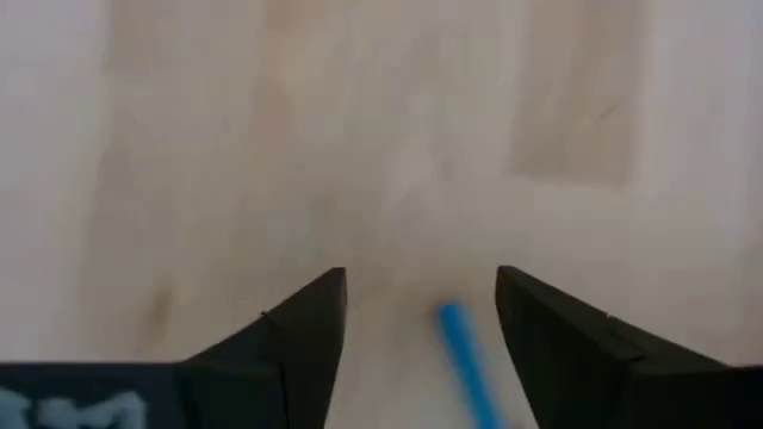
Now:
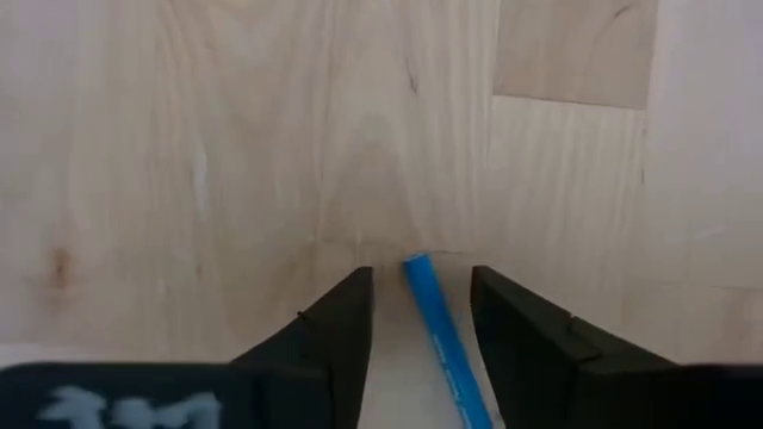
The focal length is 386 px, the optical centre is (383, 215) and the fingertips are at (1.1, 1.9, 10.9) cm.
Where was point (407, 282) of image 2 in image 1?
[438, 327]
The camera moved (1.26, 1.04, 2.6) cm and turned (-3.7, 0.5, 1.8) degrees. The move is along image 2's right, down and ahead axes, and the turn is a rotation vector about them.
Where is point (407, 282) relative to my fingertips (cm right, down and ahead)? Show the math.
Match in image 1: (438, 327)
Lens distortion: small
Without the rotation = (438, 327) rotated by (3.7, -0.5, -1.8) degrees = (437, 299)
Parallax in x = 437 - 407 = 30 px
Pixels from centre = 437 - 383 = 54 px
Depth = (focal length * move right - pixels from centre * move ahead) / parallax = (386 * 1.26 - 54 * 2.6) / 30 = (486.36 - 140.4) / 30 = 345.96 / 30 = 11.5 cm
Right of the camera = (x - centre x) * depth / focal length = (407 - 383) * 11.5 / 386 = 0.7 cm
Down from the camera = (y - centre y) * depth / focal length = (282 - 215) * 11.5 / 386 = 2.0 cm
Offset = (right, down, depth) - fingertips = (0.7, 2.0, 11.5) - (1.1, 1.9, 10.9) = (-0.4, 0.1, 0.6) cm
Between the fingers? maybe
